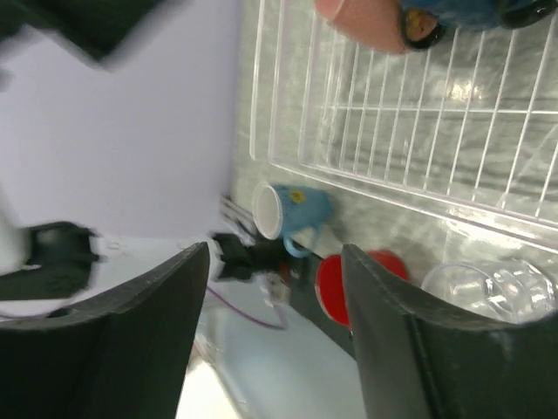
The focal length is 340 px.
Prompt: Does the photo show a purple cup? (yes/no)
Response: No.

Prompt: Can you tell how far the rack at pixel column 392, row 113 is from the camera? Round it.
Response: 44 cm.

